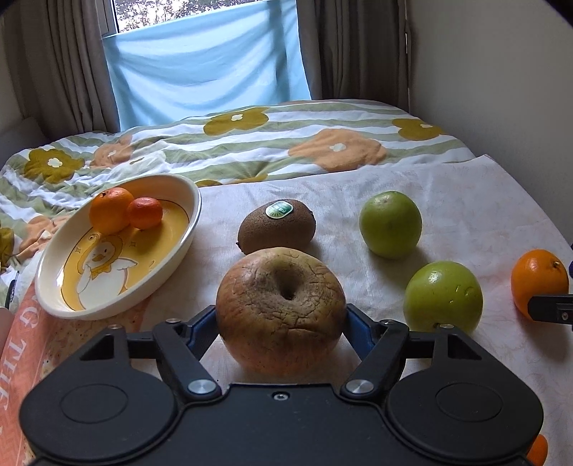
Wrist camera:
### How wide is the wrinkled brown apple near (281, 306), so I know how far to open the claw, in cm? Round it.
About 6 cm.

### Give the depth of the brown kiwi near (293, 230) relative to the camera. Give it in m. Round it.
About 0.20 m.

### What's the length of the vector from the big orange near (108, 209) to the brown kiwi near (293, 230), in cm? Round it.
About 19 cm.

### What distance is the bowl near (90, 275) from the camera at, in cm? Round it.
About 22 cm.

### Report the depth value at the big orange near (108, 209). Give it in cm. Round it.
About 23 cm.

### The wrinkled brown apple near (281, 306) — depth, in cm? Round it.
About 11 cm.

